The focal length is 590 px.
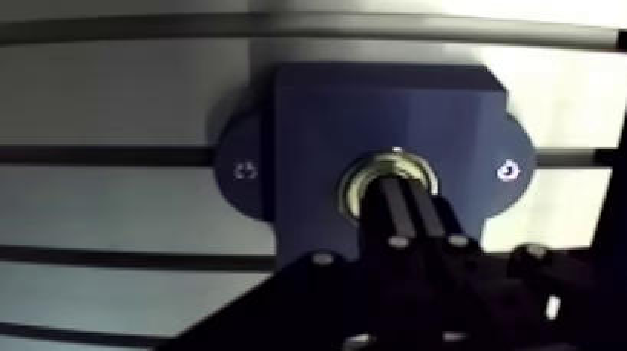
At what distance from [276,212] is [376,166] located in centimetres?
3.8

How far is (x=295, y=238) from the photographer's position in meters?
0.204

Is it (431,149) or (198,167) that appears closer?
(431,149)

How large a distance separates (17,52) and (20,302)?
125 millimetres

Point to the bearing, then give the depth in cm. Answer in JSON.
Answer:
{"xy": [374, 163], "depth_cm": 18.6}

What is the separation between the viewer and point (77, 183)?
0.220m

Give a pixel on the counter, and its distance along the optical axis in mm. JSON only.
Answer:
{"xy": [34, 82], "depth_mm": 198}

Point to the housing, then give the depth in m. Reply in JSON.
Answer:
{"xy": [325, 112], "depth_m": 0.181}

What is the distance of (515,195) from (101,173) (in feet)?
0.522

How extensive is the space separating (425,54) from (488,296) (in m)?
0.109

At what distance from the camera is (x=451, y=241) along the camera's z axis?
138 millimetres

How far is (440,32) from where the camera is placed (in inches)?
7.81

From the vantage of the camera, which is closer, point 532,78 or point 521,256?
point 521,256

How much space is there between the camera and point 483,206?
0.199m

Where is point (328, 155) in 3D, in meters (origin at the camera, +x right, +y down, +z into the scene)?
(0.005, -0.006, 0.188)

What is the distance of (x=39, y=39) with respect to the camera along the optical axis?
19.4 centimetres

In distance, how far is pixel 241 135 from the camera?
0.201m

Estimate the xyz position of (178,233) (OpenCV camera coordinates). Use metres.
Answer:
(-0.054, 0.024, 0.232)

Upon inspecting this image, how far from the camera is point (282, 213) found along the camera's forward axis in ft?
0.652

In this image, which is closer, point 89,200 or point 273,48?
point 273,48
